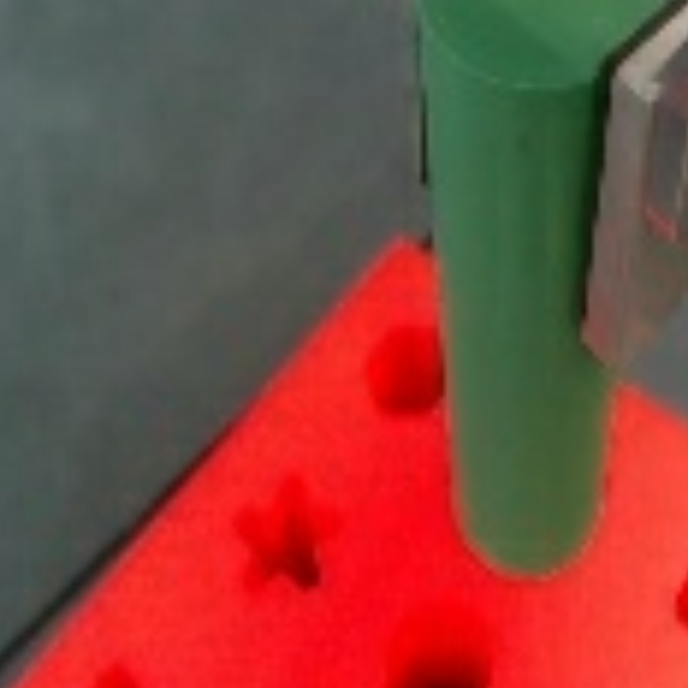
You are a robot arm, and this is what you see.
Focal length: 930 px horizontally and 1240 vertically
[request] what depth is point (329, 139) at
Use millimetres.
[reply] About 443 mm from the camera.
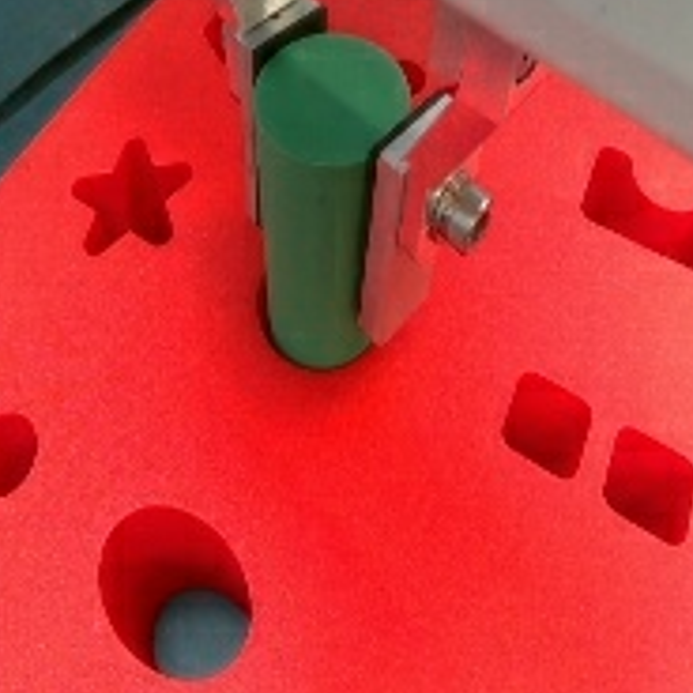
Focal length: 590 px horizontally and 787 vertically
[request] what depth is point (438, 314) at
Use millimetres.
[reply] About 160 mm from the camera.
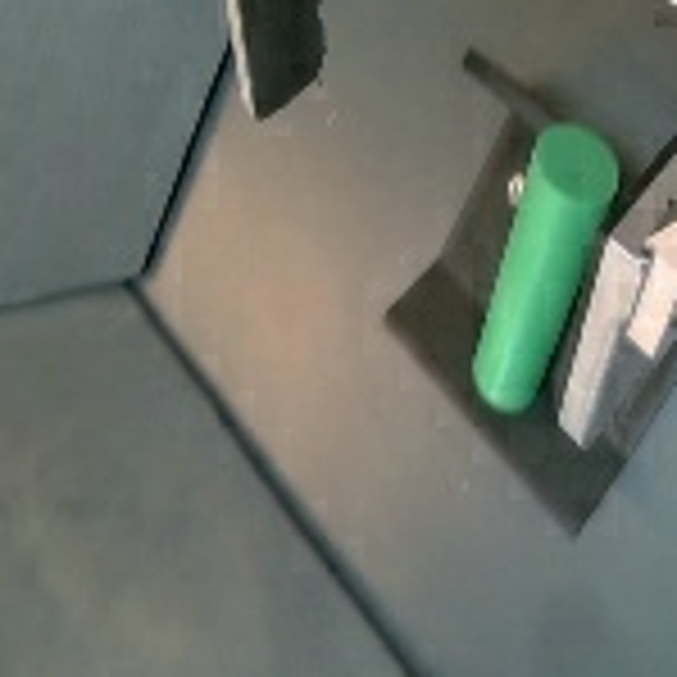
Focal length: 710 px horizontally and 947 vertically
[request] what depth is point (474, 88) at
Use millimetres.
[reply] About 355 mm from the camera.
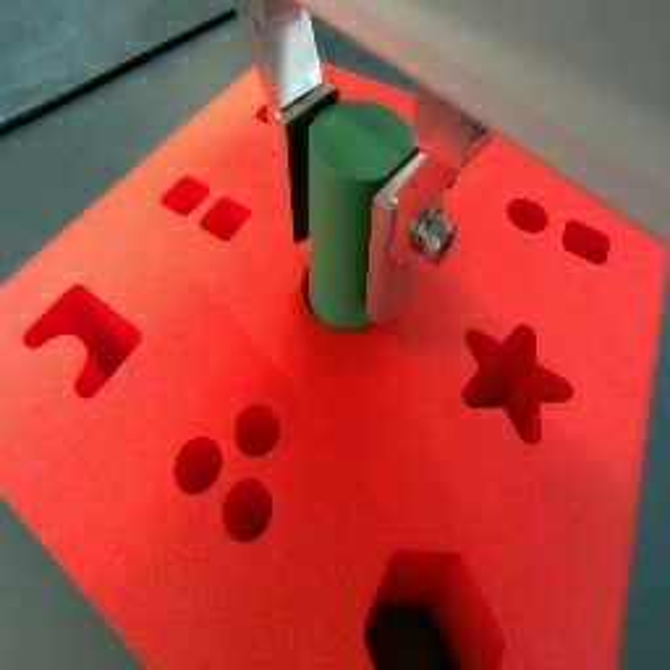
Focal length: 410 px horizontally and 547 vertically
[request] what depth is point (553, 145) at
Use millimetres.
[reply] About 66 mm from the camera.
